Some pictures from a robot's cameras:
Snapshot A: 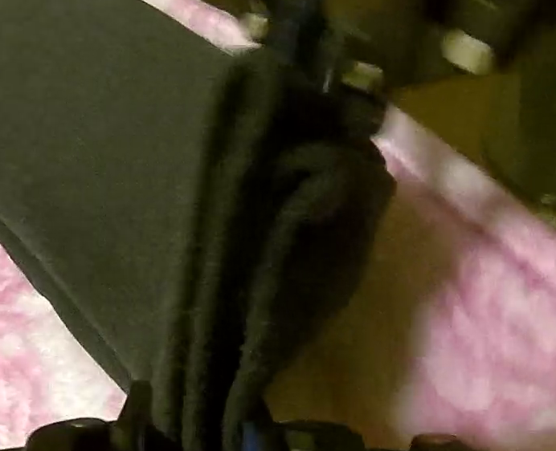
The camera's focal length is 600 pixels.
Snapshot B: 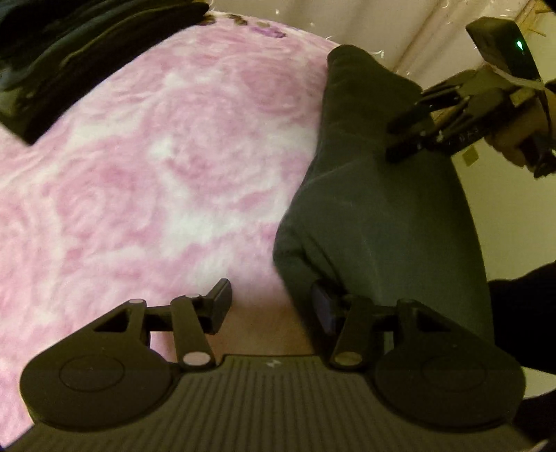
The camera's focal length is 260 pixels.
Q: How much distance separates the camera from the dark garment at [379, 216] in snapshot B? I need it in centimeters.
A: Roughly 18.7 centimeters from the viewpoint.
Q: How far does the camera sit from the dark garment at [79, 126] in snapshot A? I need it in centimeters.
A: Somewhere near 32.5 centimeters.
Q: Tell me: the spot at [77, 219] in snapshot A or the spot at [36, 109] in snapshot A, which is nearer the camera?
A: The spot at [77, 219] in snapshot A, I think.
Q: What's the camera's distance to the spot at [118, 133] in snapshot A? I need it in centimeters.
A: Close to 30.6 centimeters.
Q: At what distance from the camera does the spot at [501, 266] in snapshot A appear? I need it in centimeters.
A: 19.4 centimeters.
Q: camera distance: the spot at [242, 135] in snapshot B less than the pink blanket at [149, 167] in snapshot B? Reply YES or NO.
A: NO
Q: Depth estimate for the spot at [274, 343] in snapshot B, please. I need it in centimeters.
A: 15.4 centimeters, roughly.
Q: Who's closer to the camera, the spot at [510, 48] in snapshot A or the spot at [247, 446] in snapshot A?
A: The nearer one is the spot at [247, 446] in snapshot A.
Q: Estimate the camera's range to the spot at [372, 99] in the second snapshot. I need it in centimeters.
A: Around 26.1 centimeters.
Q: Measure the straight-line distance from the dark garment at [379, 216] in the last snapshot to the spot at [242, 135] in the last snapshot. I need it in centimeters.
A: Looks like 13.4 centimeters.
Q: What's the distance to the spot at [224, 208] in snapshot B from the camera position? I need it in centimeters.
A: Approximately 18.4 centimeters.
